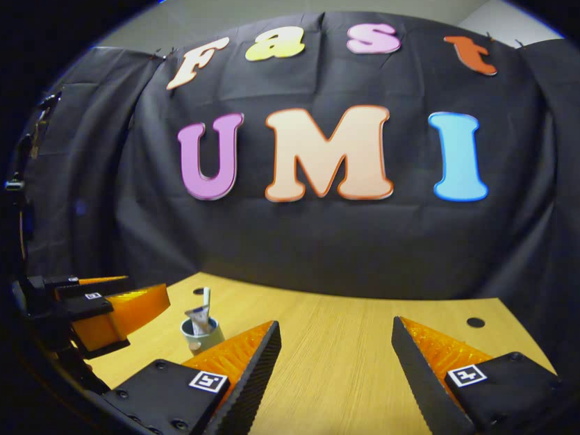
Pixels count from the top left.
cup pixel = (x=201, y=341)
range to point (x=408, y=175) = 54.9 cm
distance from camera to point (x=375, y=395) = 25.4 cm
